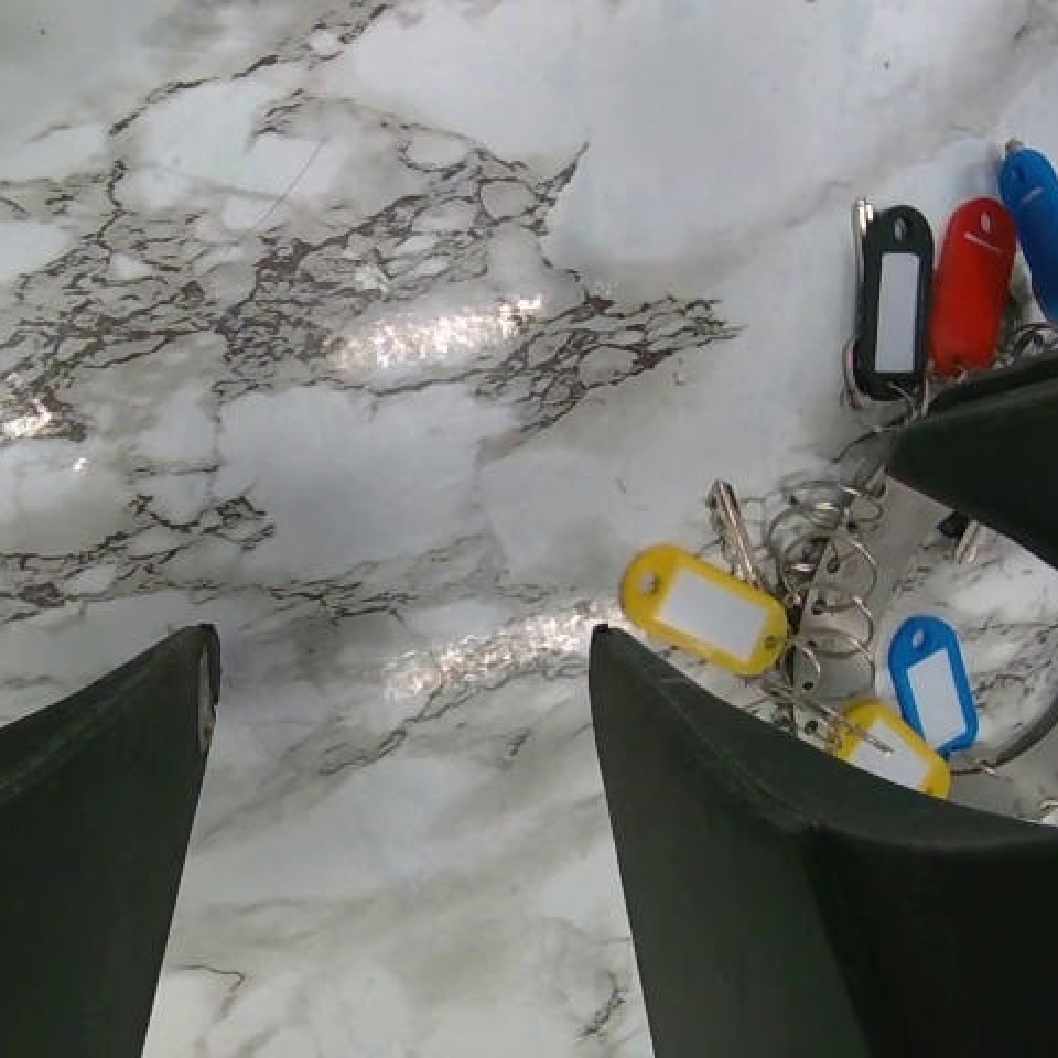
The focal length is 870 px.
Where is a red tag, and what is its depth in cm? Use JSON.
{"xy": [977, 252], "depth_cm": 22.7}
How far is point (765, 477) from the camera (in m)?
0.221
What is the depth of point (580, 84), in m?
0.191
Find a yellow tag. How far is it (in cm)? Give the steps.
Location: (684, 600)
Edges: (685, 649), (723, 572)
Span in the image = sqrt((723 - 685)^2 + (649 - 572)^2) = 86 px
Real span ≈ 2.2 cm
Distance from the camera = focal length * real span / span in the image = 870 * 2.2 / 86 = 22.3 cm
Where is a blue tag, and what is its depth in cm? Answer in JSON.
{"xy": [929, 682], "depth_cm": 24.6}
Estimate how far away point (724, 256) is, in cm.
20.9
